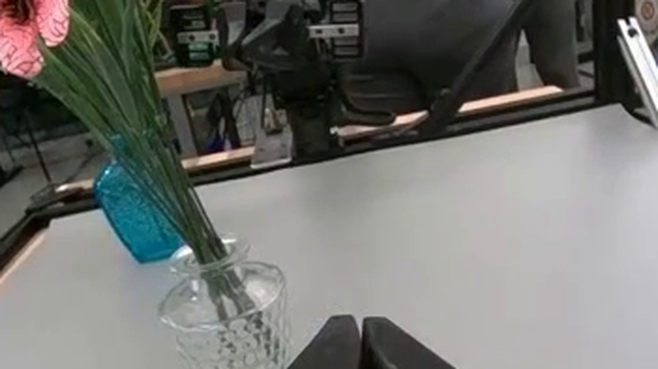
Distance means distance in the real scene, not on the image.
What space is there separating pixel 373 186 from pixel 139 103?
446 millimetres

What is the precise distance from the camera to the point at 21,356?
465 millimetres

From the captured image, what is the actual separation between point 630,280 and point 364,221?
9.67 inches

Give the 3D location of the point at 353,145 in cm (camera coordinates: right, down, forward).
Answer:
(3.0, -4.9, 80.0)

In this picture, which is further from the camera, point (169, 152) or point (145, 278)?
point (145, 278)

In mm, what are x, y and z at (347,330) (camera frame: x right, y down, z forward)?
(3, 24, 98)

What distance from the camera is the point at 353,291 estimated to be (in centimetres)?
46.9

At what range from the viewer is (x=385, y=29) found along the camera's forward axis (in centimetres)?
82.6

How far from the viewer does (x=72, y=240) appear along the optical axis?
0.70 metres

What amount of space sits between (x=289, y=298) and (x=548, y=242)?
0.694 ft

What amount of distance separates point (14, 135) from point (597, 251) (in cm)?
493.9

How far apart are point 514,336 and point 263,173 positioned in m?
0.48

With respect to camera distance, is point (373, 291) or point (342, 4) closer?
point (373, 291)

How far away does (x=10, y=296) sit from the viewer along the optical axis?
579 millimetres

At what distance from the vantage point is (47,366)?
17.53 inches

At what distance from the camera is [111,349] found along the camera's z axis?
45.3 cm

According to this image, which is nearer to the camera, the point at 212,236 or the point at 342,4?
the point at 212,236

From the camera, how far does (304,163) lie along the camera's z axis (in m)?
0.79

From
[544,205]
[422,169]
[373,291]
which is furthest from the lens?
[422,169]

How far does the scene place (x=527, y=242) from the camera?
1.630 feet

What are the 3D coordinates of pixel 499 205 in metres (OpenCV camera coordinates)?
(0.158, 0.020, 0.574)

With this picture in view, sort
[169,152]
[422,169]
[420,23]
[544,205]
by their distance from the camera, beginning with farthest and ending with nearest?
[420,23], [422,169], [544,205], [169,152]

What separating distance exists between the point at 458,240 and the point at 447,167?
18.5cm
